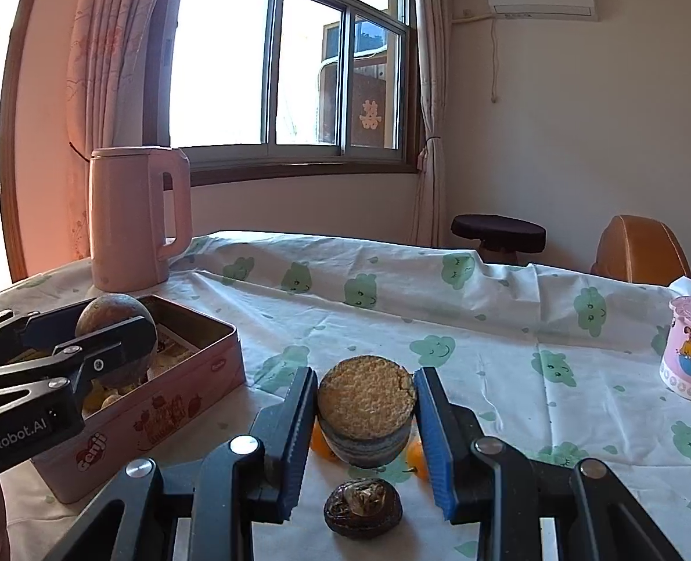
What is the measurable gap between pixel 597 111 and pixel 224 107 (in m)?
2.224

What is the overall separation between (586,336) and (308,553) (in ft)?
1.180

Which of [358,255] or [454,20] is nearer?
[358,255]

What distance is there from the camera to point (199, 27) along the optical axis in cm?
110.5

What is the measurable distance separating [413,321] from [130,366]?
0.313 metres

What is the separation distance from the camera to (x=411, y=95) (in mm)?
2181

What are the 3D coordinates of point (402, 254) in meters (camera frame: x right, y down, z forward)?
(0.074, -0.034, 0.461)

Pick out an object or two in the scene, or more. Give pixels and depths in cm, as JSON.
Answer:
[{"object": "cloud-print cloth", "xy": [634, 436], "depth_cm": 19.4}]

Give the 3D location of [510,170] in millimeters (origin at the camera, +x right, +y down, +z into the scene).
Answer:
(1147, -780, 2228)

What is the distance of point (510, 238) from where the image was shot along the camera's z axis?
1849 mm

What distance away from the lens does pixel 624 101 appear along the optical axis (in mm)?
1558

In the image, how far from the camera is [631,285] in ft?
1.157

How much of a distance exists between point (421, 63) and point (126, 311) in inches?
95.95

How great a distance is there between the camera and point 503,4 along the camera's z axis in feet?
5.789

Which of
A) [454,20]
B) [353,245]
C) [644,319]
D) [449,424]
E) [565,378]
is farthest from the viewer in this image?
[454,20]

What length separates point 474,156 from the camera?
7.737ft

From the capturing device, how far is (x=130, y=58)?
808mm

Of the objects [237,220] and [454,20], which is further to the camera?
[454,20]
